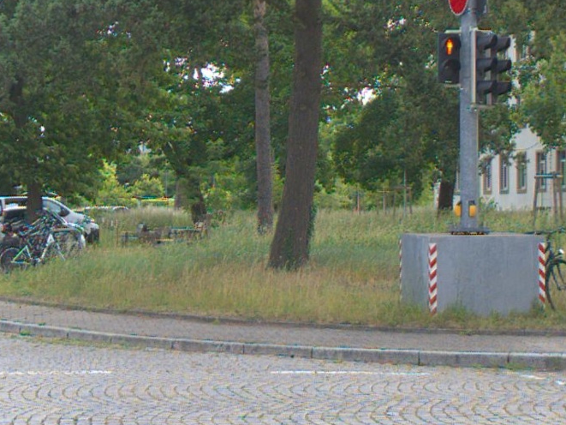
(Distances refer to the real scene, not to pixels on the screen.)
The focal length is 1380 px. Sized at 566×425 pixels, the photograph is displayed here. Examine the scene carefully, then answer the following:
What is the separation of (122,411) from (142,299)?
9.71m

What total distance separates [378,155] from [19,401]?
5517 cm

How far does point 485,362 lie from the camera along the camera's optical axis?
1465 centimetres

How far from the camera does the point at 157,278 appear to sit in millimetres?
22382

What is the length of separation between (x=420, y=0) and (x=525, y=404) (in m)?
16.2

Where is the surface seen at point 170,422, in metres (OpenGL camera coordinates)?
(-0.79, -1.41, -9.74)

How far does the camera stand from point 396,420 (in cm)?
988

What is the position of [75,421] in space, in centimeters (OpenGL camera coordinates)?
(-146, -140, -966)

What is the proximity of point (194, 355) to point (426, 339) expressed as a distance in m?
2.72

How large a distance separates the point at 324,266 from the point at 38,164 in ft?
47.0

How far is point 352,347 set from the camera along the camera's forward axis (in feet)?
50.0

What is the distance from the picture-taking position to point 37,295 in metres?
21.3

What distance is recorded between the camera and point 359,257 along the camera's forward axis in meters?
24.8

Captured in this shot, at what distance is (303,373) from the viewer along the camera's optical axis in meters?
13.0

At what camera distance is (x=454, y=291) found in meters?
16.9

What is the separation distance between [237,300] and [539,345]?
188 inches

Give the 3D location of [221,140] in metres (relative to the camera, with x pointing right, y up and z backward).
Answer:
(-2.52, 2.79, -56.13)

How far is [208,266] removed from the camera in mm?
24272
